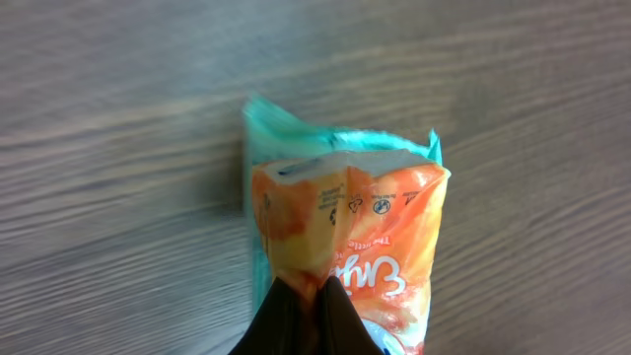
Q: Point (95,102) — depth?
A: About 18.4 centimetres.
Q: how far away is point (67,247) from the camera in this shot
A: About 19.4 centimetres.
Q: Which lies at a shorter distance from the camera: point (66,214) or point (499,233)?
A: Point (66,214).
